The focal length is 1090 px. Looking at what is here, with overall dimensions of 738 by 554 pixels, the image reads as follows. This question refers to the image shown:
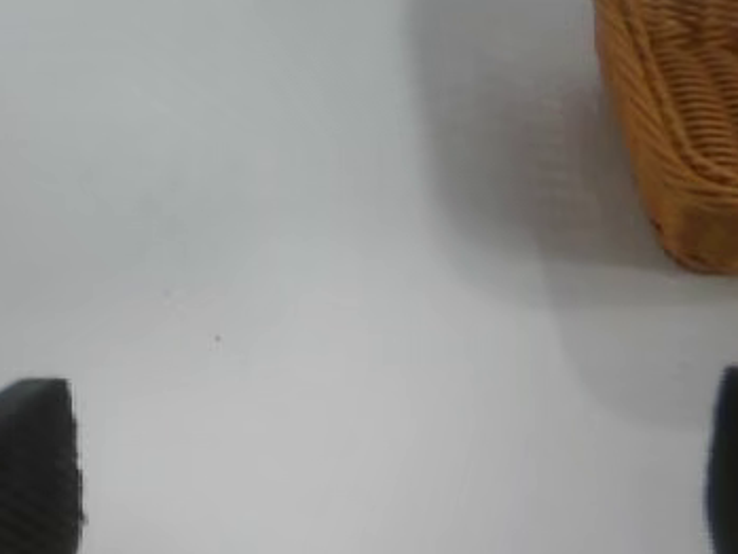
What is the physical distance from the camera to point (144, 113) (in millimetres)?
492

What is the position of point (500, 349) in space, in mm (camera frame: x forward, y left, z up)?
(427, -51, -28)

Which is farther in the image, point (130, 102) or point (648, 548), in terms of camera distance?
point (130, 102)

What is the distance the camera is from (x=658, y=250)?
1.510ft

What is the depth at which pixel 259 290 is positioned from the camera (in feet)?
1.432

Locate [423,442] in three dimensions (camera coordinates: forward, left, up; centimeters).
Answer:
(40.1, -2.0, -6.0)

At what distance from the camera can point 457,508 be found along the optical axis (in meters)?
0.387

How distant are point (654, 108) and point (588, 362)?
10.1 cm

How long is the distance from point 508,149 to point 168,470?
209 millimetres

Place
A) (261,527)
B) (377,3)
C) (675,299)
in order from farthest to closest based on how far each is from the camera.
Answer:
1. (377,3)
2. (675,299)
3. (261,527)

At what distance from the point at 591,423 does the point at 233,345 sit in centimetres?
13.8

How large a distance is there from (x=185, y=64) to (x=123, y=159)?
2.56 inches

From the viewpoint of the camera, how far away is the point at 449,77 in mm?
518

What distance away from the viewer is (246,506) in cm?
38.4

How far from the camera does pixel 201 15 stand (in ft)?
1.752

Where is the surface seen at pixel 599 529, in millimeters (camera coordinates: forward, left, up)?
(386, -81, -88)

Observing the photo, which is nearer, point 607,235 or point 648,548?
point 648,548

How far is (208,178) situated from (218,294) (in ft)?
0.203

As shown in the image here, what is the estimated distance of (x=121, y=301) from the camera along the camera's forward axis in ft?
1.411

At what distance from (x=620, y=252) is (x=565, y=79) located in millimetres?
107

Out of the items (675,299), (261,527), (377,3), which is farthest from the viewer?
(377,3)

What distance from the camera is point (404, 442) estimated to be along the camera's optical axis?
0.401 meters

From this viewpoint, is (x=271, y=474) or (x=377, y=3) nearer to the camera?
(x=271, y=474)
